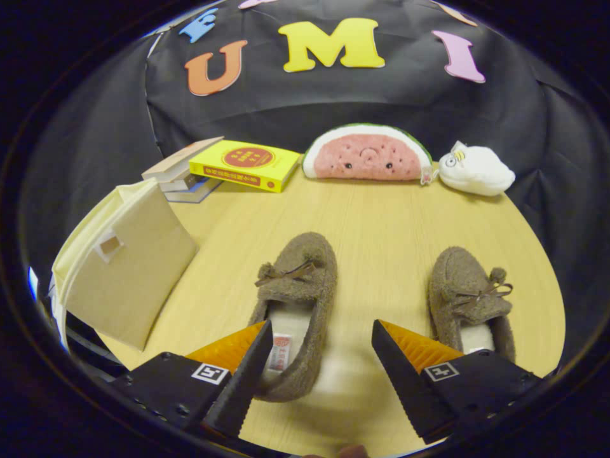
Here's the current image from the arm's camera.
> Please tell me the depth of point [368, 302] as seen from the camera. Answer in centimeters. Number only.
21.7
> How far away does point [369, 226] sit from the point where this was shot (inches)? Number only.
13.1
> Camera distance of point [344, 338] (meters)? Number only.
0.186
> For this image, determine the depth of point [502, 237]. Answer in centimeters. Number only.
25.0
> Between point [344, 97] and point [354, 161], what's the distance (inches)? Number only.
15.2
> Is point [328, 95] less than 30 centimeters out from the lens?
No.
